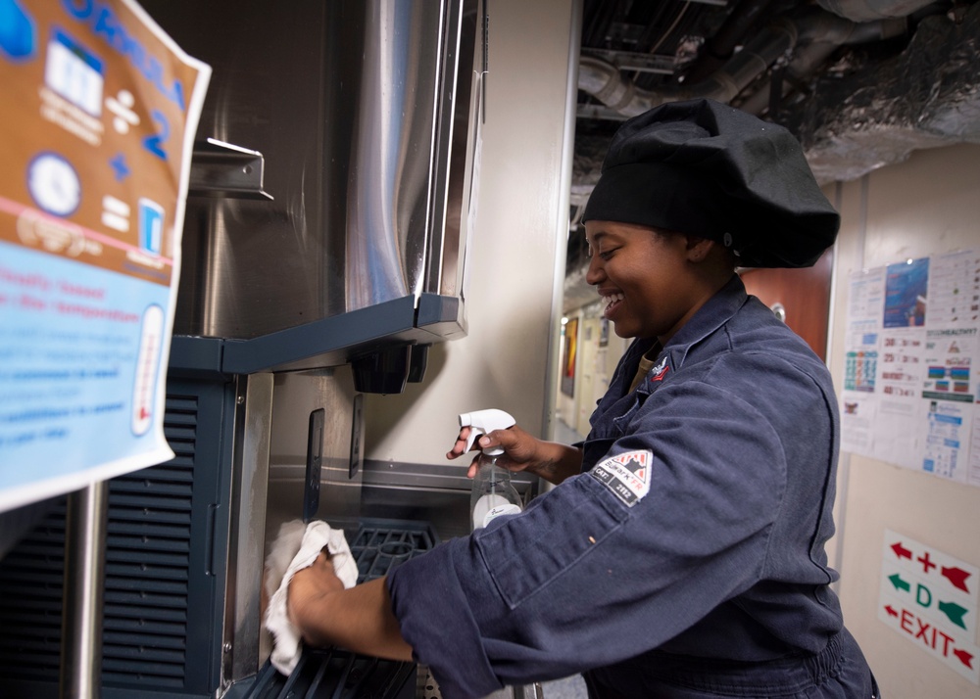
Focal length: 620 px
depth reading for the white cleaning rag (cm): 77.5
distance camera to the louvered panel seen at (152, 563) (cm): 67.9
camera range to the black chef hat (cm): 84.5
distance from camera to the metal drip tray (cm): 77.6
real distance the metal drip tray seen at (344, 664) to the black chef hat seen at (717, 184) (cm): 79.8
